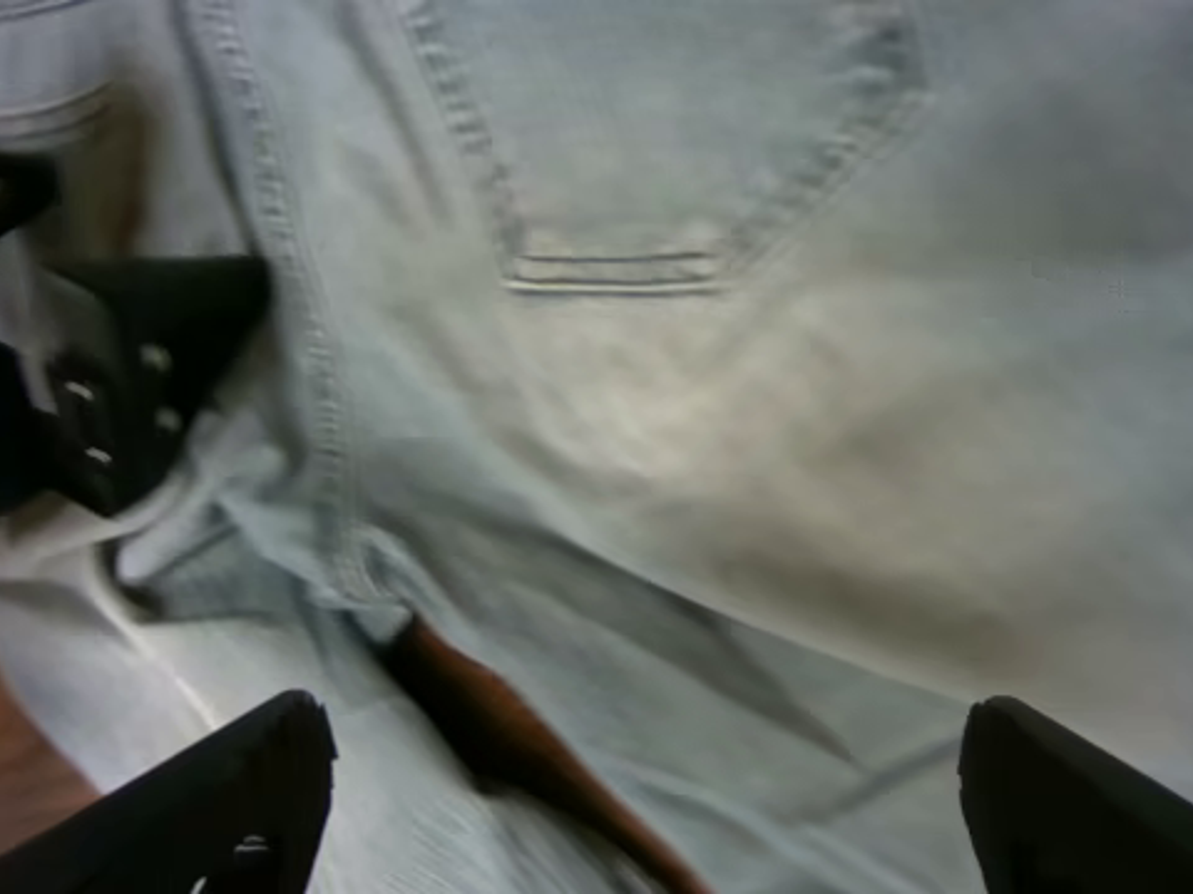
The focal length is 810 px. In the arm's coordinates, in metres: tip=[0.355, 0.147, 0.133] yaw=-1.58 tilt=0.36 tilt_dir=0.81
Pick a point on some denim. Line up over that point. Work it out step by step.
Denim: at (776, 393)
Spot straight below the gripper: (781, 479)
Gap right in the picture ≈ -0.001 m
Gap up in the picture ≈ 0.024 m
Picture right, in the arm's axes = (cos(yaw), sin(yaw)) = (cos(-1.58), sin(-1.58)) = (-0.009, -1.000)
Picture up, in the arm's axes = (-sin(yaw), cos(yaw)) = (1.000, -0.009)
Move = gap right × picture right + gap up × picture up = -0.001 × (-0.009, -1.000) + 0.024 × (1.000, -0.009) = (0.024, 0.001) m
Goal = tip + move = (0.355, 0.147) + (0.024, 0.001) = (0.379, 0.148) m
Length of the move = √(0.024² + 0.001²) = 0.024 m
Lined up before moving (within 0.02 m)? 0.024 ≥ 0.02, so no
